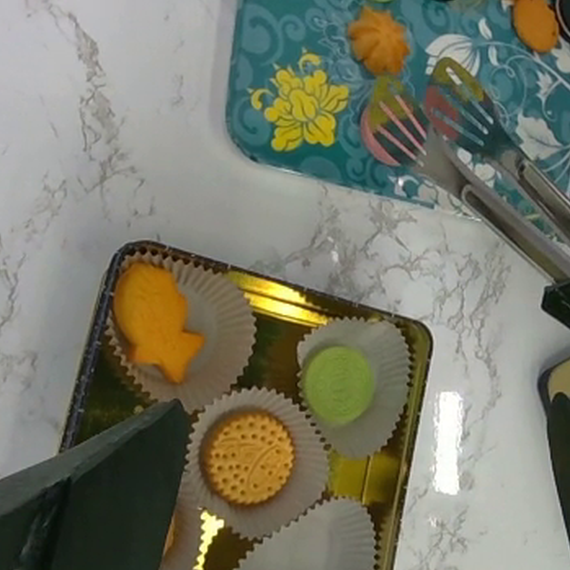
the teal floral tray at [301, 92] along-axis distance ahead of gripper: 27.3cm.
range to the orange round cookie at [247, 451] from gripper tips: 20.4cm.
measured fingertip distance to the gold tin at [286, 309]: 19.6cm.
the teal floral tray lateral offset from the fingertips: 3.9cm to the left.
